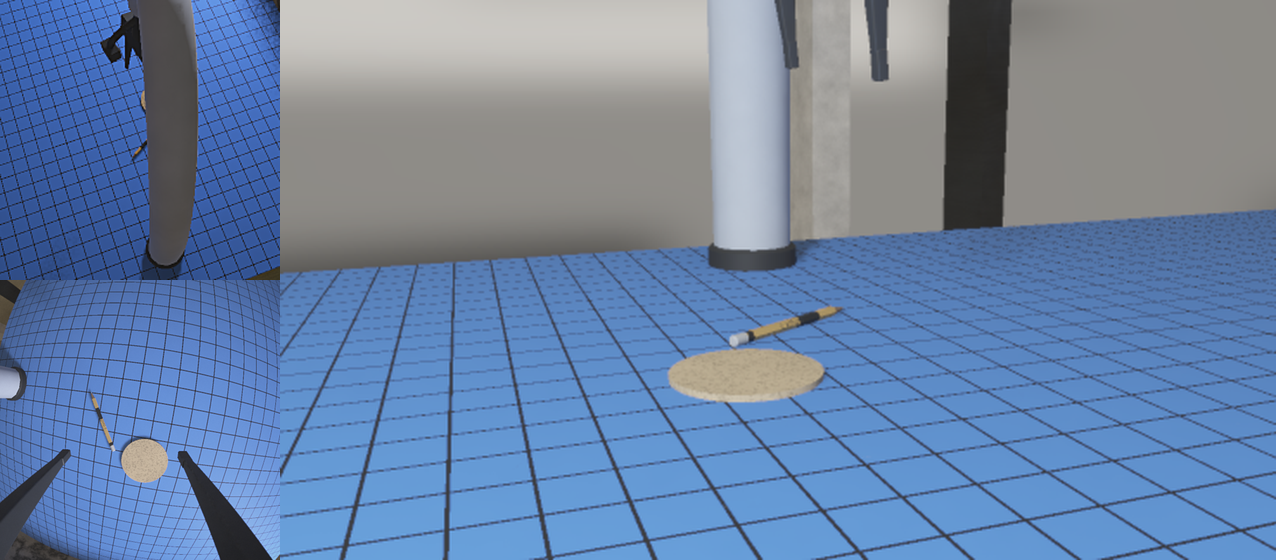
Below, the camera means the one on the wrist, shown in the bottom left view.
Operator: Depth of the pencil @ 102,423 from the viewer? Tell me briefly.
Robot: I'd say 304 mm.
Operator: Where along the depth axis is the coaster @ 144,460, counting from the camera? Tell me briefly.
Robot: I'd estimate 307 mm.
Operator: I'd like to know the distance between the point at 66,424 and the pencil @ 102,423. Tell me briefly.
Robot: My estimate is 87 mm.
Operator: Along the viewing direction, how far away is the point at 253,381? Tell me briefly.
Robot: 281 mm or so.
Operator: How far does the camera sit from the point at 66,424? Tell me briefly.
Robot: Roughly 318 mm.
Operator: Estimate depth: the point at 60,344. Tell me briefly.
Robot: 304 mm from the camera.
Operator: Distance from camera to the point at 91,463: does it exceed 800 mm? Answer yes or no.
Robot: No
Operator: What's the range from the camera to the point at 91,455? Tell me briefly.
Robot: Close to 319 mm.
